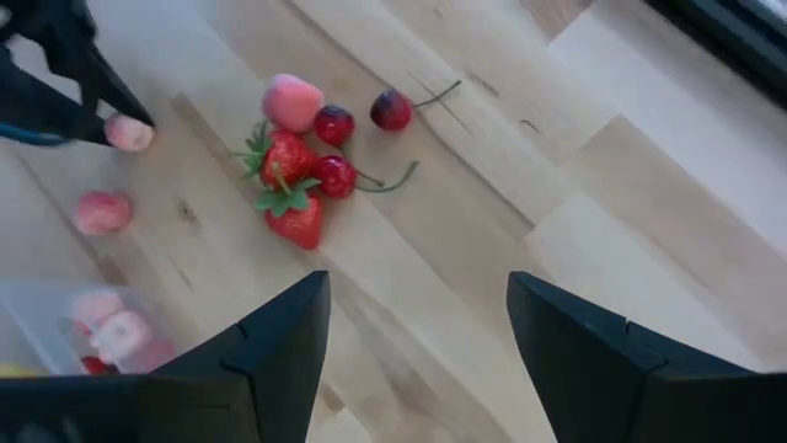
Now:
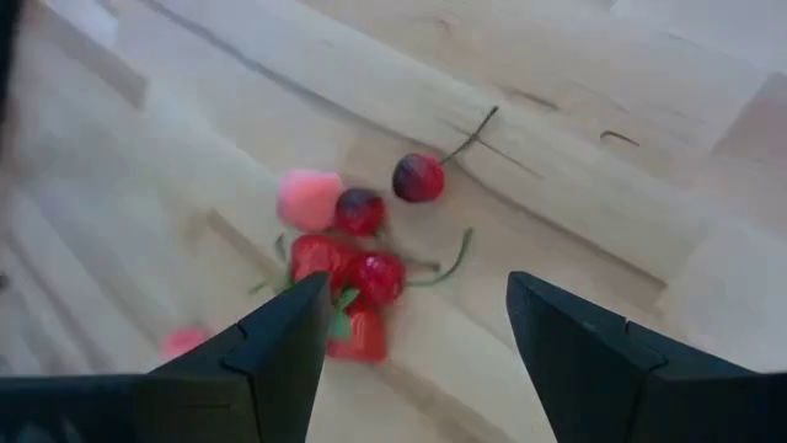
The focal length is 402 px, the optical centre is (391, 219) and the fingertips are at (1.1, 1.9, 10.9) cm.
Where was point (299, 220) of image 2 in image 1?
[280, 117]
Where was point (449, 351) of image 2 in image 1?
[372, 251]
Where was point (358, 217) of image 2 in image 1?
[333, 127]
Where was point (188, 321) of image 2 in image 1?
[112, 191]
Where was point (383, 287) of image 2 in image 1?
[338, 184]
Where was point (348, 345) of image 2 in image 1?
[301, 217]
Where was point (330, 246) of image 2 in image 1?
[301, 144]
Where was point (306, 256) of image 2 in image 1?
[281, 143]
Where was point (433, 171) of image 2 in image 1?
[405, 109]
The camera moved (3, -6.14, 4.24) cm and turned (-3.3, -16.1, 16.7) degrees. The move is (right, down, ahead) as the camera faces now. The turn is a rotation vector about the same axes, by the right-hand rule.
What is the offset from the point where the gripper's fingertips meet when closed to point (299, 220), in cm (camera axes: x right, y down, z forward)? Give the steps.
Same point in image 1: (280, 117)
Lens distortion: small
With the camera's turn undone = (280, 117) rotated by (3.3, 16.1, -16.7) degrees = (367, 117)
Shift in y = 117 − 220 = -103 px
Pixels from centre = 117 − 219 = -102 px
Depth = (focal length × move down − pixels from centre × move ahead) ÷ shift = (402 × (-6.14) − (-102) × 4.24) ÷ (-103) = (-2468.28 − (-432.48)) ÷ (-103) = -2035.8 ÷ (-103) = 19.8 cm
Right of the camera = (x − centre x) × depth ÷ focal length = (299 − 391) × 19.8 ÷ 402 = -4.5 cm
Down from the camera = (y − centre y) × depth ÷ focal length = (220 − 219) × 19.8 ÷ 402 = 0.0 cm
From the fingertips = (right, down, depth) − fingertips = (-4.5, 0.0, 19.8) − (1.1, 1.9, 10.9) = (-5.6, -1.9, 8.9) cm
Between the fingers? no
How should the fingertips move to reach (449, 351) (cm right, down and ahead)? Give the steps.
Same point in image 1: (372, 251)
Lens distortion: small
With the camera's turn undone = (372, 251) rotated by (3.3, 16.1, -16.7) degrees = (492, 216)
Shift in y = 216 − 351 = -135 px
Pixels from centre = 216 − 219 = -3 px
Depth = (focal length × move down − pixels from centre × move ahead) ÷ shift = (402 × (-6.14) − (-3) × 4.24) ÷ (-135) = (-2468.28 − (-12.72)) ÷ (-135) = -2455.56 ÷ (-135) = 18.2 cm
Right of the camera = (x − centre x) × depth ÷ focal length = (449 − 391) × 18.2 ÷ 402 = 2.6 cm
Down from the camera = (y − centre y) × depth ÷ focal length = (351 − 219) × 18.2 ÷ 402 = 6.0 cm
From the fingertips = (right, down, depth) − fingertips = (2.6, 6.0, 18.2) − (1.1, 1.9, 10.9) = (1.5, 4.1, 7.3) cm
Between the fingers? no
